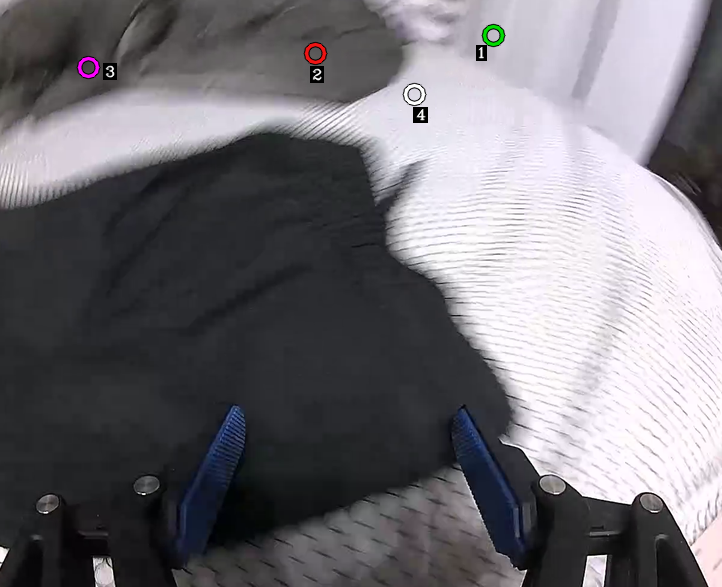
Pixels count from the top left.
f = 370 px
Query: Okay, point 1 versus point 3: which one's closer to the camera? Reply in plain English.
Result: Of point 1 and point 3, the lower depth value goes to point 3.
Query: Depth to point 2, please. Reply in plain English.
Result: In camera coordinates, point 2 has a depth of 46.1 cm.
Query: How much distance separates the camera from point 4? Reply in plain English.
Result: Along the camera's viewing axis, point 4 is 40.7 cm out.
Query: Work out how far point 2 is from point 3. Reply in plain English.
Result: Point 2 and point 3 sit about 42.4 cm from each other.
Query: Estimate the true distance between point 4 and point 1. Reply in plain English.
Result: Taking depth into account, point 4 and point 1 are 142.6 cm apart.
